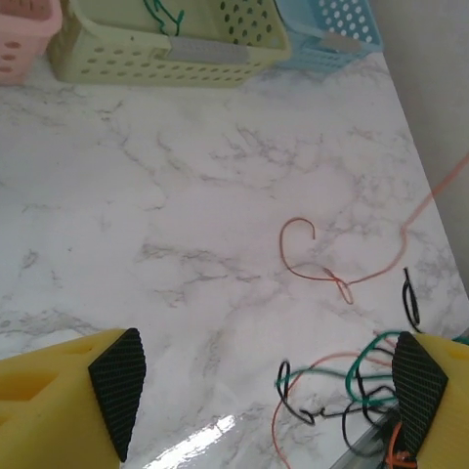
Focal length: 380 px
Prompt: For the TCP to reach the green basket located at (109, 41), what translation is needed in the TCP frame? Answer in cm.
Response: 10.9 left, 6.1 up, 21.0 forward

Prompt: For the TCP to reach the pink basket located at (1, 36), what translation is needed in the TCP frame? Answer in cm.
Response: 16.0 left, 6.5 up, 17.8 forward

